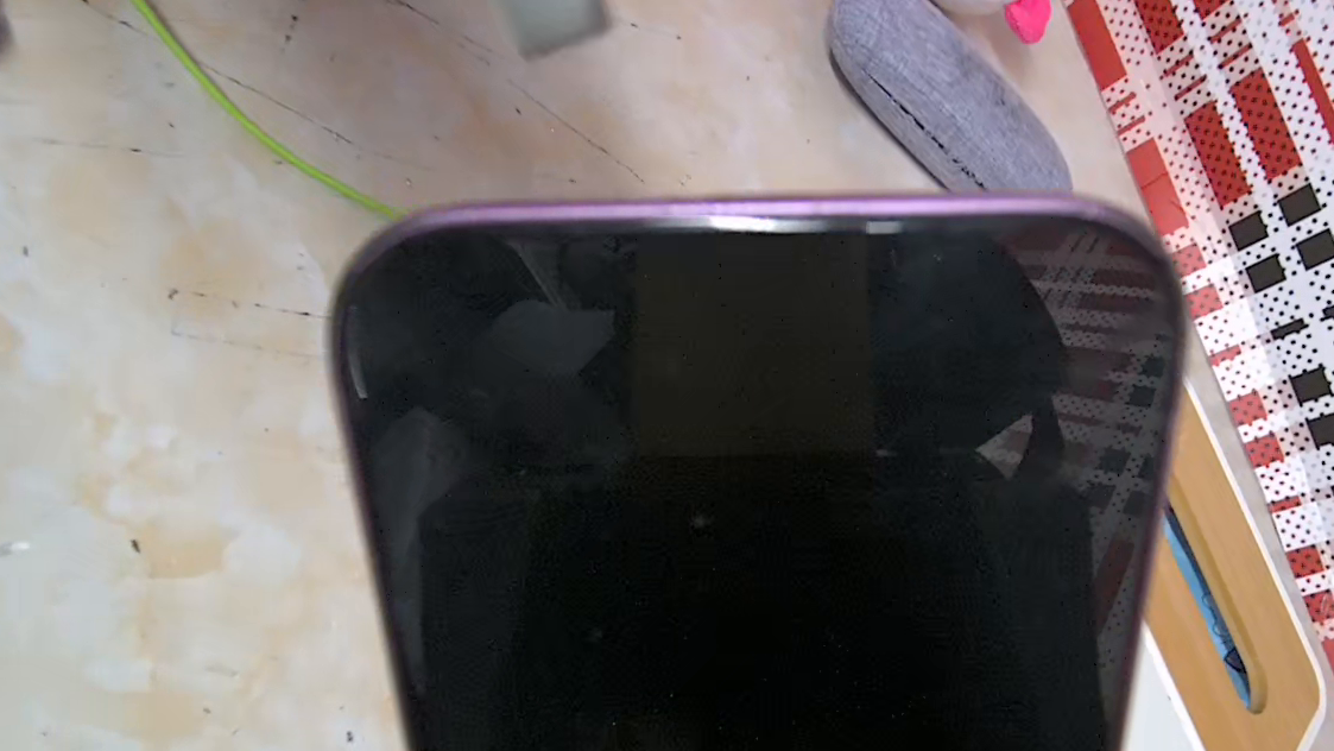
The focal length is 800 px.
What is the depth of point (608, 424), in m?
0.07
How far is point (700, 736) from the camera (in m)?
0.08
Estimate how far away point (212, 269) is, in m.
0.22
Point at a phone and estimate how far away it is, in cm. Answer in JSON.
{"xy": [751, 546], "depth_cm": 7.6}
